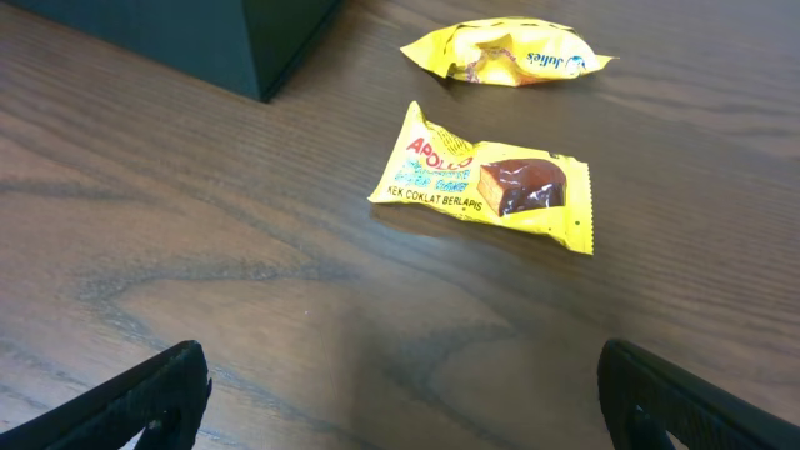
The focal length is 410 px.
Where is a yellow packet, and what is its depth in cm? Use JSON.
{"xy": [509, 186], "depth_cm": 19.5}
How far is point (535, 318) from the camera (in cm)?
19.2
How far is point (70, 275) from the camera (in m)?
0.171
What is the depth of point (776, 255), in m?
0.229
